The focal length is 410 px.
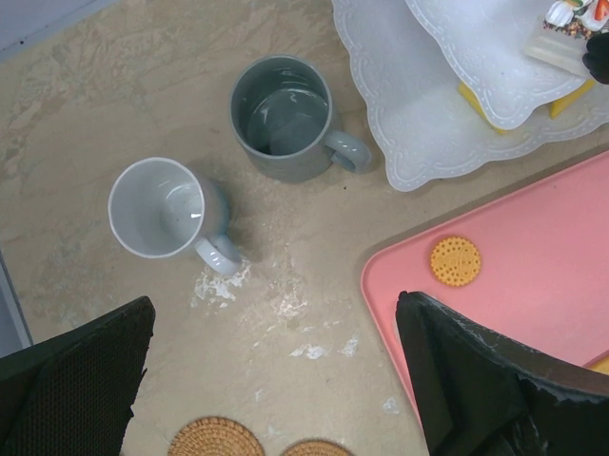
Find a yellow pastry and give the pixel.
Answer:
(477, 106)

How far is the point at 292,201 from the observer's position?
423 mm

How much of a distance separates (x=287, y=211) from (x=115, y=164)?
199 millimetres

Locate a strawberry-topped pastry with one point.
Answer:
[582, 14]

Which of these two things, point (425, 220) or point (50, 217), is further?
point (50, 217)

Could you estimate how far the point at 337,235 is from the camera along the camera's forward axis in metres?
0.42

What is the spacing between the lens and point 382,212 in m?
0.41

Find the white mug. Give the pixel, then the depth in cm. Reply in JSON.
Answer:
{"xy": [157, 205], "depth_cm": 41.9}

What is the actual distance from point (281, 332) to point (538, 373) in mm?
359

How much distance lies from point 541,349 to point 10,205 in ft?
1.91

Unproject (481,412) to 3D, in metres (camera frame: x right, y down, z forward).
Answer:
(0.038, 0.040, 0.088)

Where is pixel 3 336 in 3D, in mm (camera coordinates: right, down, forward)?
(-350, 126, 467)

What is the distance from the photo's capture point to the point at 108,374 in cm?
10.9

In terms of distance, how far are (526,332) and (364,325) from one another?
15.4 centimetres

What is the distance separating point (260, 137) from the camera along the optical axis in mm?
413

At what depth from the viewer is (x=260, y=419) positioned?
415 mm

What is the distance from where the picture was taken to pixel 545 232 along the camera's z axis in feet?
1.28

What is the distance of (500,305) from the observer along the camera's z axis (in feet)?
1.29

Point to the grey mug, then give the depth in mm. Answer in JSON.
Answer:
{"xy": [284, 114], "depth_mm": 415}

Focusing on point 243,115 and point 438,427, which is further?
point 243,115

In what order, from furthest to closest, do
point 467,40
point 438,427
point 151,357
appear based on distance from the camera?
point 151,357 → point 467,40 → point 438,427
